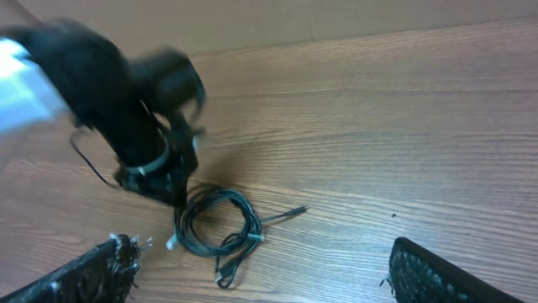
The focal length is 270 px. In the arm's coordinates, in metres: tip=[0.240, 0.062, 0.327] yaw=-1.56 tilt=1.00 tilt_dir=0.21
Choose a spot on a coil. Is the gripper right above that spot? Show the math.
Coil: pixel (214, 222)
Spot straight below the gripper: (340, 297)
Offset right in the image ≈ -0.207 m
Offset up in the image ≈ 0.121 m
Image right, in the arm's axes = (cos(yaw), sin(yaw)) = (cos(-1.56), sin(-1.56)) = (0.011, -1.000)
Image up, in the arm's axes = (-sin(yaw), cos(yaw)) = (1.000, 0.011)
Move = offset right · image right + offset up · image up = -0.207 · (0.011, -1.000) + 0.121 · (1.000, 0.011) = (0.119, 0.208) m
Target = tip + move = (0.240, 0.062) + (0.119, 0.208) = (0.359, 0.270) m
Distance to move = √(0.119² + 0.208²) = 0.240 m
Lined up (within 0.02 m)? 0.240 ≥ 0.02, so no
